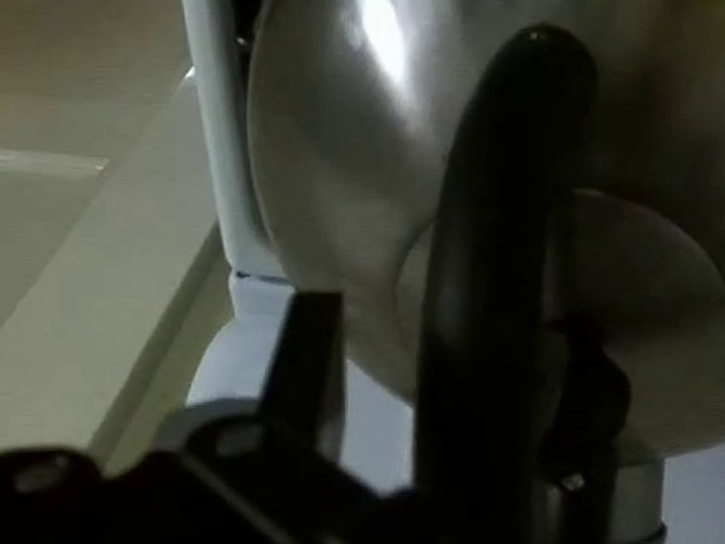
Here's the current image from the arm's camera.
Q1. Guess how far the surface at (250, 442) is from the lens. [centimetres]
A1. Somewhere near 11.7 centimetres.

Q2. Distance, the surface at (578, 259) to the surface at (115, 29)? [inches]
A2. I'd say 42.4 inches.

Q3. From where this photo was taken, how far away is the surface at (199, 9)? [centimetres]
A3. The camera is 38.5 centimetres from the surface at (199, 9).

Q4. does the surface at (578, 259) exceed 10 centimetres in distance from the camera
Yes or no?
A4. yes

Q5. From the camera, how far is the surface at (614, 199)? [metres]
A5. Its depth is about 0.218 metres.

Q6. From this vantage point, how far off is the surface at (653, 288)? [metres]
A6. Its depth is about 0.225 metres.

